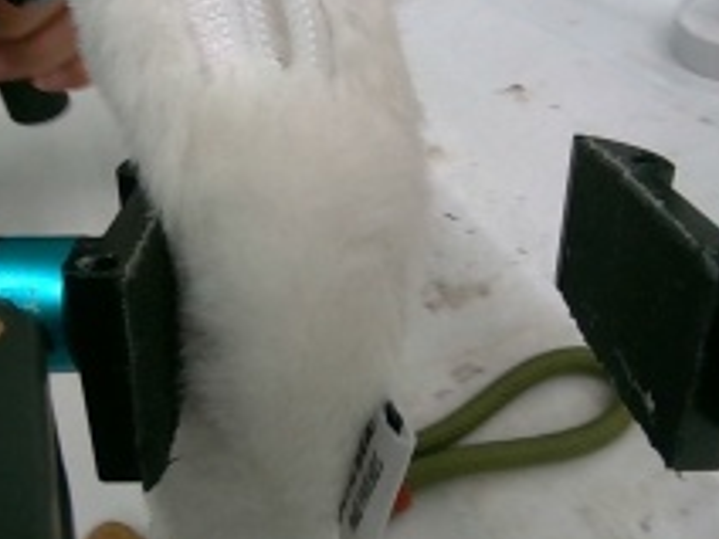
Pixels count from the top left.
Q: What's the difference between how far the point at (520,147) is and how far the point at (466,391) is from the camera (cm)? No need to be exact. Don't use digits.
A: seven centimetres
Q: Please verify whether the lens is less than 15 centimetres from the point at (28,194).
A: no
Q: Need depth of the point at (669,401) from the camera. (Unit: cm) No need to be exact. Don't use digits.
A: nine centimetres
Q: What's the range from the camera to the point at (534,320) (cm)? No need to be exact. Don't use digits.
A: twenty-two centimetres
